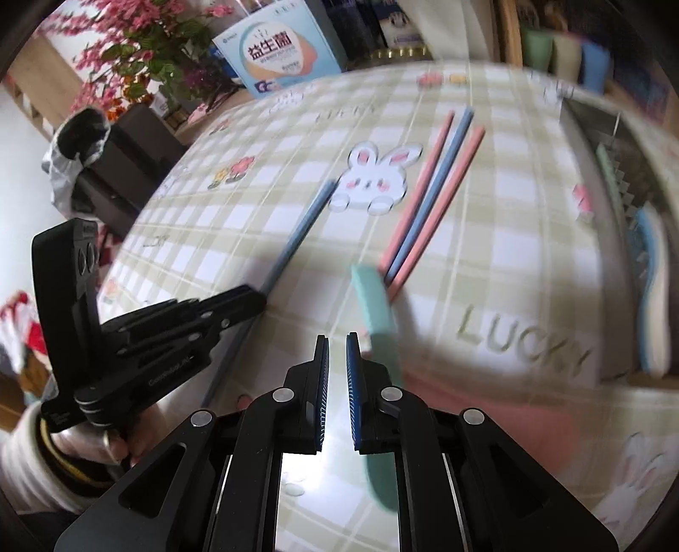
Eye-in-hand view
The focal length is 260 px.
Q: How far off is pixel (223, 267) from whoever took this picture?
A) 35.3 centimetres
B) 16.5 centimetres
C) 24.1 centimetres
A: C
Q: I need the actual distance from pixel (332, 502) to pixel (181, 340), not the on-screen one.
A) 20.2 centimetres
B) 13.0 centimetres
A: B
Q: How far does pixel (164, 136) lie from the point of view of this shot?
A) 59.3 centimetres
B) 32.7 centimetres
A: A
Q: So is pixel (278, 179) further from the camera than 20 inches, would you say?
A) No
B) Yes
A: A
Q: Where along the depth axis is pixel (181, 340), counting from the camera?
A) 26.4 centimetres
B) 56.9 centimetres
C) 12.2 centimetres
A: C
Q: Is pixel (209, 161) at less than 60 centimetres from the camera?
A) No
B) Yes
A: B
